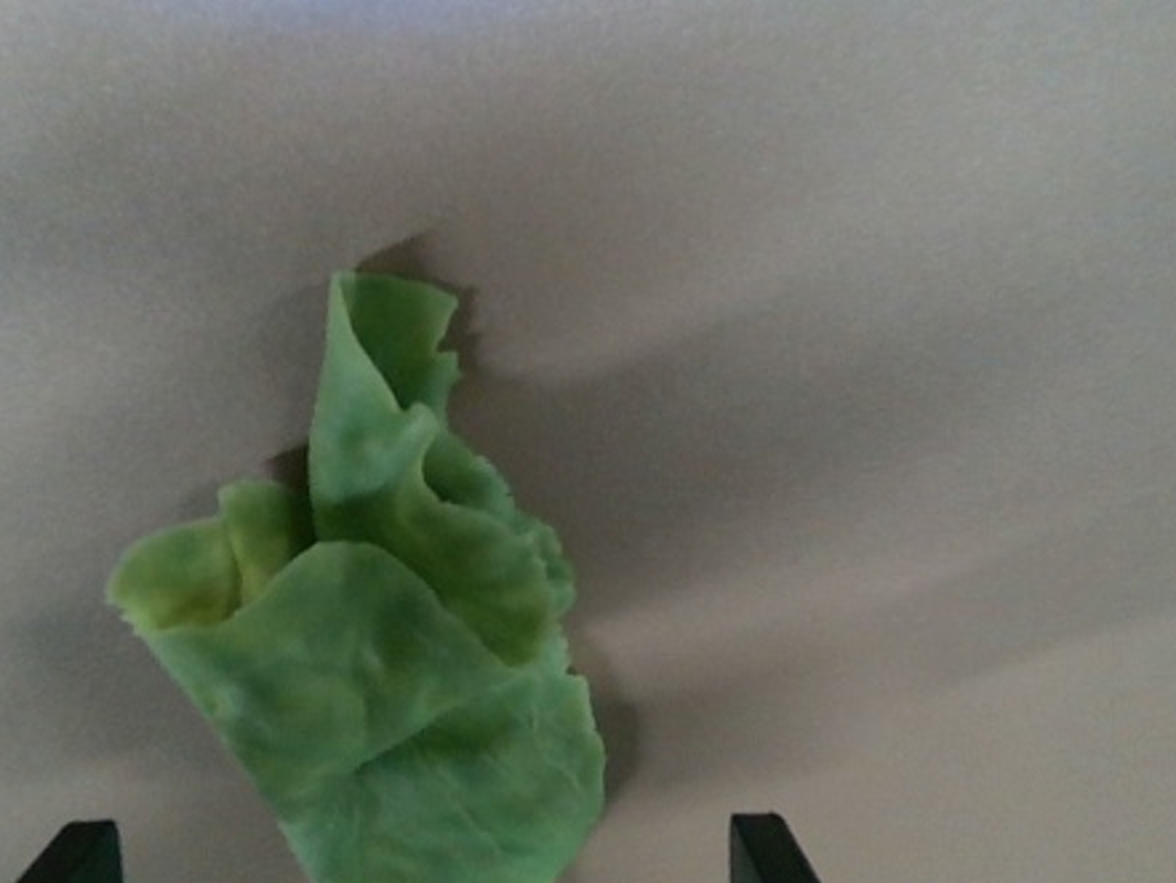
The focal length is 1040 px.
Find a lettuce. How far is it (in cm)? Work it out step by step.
Position in the image: (364, 625)
Endpoints: (241, 764), (559, 544)
Size in the image = √((559 − 241)² + (764 − 544)²) = 387 px
Physical size ≈ 6.0 cm
Distance from the camera = focal length × physical size ÷ size in the image = 1040 × 6.0 ÷ 387 = 16.1 cm
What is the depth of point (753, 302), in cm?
15.5
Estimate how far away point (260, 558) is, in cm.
16.1
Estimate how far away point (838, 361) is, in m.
0.16
